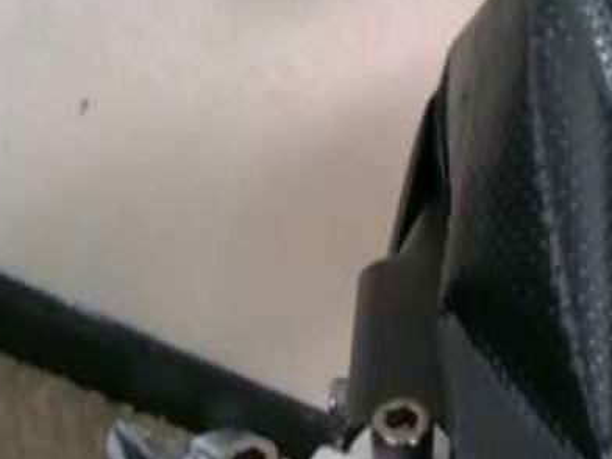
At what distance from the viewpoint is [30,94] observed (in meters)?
0.388

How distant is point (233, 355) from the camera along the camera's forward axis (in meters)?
0.483

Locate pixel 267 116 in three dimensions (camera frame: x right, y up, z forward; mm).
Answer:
(-18, 42, 379)

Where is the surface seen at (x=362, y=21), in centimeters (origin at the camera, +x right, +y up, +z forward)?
(2.6, 7.0, 34.3)

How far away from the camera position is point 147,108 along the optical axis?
38.5 centimetres

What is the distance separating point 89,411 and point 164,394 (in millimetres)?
46

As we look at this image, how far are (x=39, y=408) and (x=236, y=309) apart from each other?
0.425ft

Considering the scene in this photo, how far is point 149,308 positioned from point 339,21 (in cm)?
19.4

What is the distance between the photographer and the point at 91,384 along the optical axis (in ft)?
1.635

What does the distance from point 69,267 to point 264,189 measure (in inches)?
4.96

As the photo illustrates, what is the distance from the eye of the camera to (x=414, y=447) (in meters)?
0.098

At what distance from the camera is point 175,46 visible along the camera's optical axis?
0.363 m

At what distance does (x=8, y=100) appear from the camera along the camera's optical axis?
15.45 inches

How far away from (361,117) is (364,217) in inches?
2.04

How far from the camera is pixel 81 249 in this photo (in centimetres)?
44.4

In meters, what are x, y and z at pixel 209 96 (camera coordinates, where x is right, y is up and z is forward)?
(-0.045, 0.048, 0.376)

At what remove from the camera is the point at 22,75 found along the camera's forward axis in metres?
0.383
